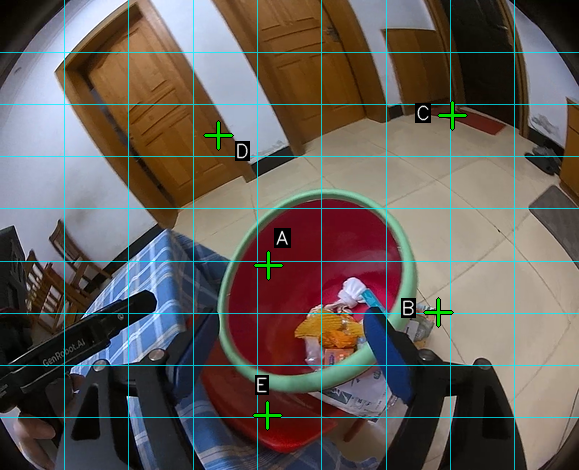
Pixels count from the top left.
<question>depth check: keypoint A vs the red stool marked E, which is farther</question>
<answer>keypoint A</answer>
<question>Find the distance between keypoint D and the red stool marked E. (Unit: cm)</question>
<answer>171.5</answer>
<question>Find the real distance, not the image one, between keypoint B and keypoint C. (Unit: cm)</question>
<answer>198.5</answer>
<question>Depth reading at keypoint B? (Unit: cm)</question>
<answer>58.5</answer>
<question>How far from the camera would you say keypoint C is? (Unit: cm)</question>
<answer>137.4</answer>
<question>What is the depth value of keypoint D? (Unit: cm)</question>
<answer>145.3</answer>
